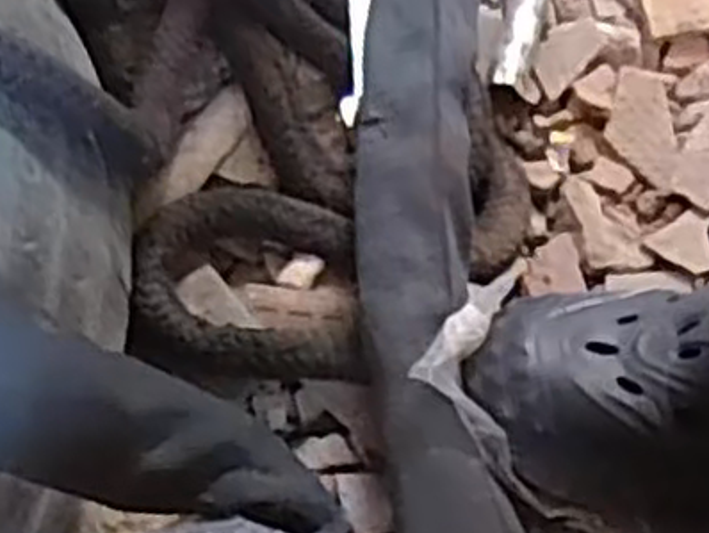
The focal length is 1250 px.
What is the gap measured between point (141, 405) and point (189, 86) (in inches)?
10.75

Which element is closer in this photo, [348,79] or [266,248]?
[266,248]

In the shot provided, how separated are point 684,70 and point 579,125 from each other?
0.08m

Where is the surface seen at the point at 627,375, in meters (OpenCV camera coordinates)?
(0.122, 0.048, 0.557)

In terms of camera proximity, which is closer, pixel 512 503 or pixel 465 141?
pixel 512 503

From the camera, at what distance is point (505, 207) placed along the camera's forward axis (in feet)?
2.22

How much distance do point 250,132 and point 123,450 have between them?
268 mm

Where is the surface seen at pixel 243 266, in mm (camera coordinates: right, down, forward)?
(-58, 0, 654)

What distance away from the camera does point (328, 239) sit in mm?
646

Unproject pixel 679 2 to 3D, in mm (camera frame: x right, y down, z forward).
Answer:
(191, -154, 755)

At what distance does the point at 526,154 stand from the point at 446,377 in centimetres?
20.3

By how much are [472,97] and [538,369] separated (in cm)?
17.6

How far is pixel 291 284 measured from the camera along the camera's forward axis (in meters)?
0.64

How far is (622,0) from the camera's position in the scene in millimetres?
764

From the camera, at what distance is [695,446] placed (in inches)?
21.41

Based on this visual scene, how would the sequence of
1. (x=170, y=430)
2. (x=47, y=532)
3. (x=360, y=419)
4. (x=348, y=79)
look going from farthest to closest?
(x=348, y=79)
(x=360, y=419)
(x=47, y=532)
(x=170, y=430)

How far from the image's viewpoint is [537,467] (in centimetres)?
55.7

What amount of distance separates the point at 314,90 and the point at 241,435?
28.5cm

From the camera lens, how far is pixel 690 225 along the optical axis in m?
0.68

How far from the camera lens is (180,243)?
627 mm

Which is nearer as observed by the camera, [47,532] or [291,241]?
[47,532]

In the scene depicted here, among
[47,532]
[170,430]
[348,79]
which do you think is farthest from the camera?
[348,79]

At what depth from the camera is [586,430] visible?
55.2 centimetres
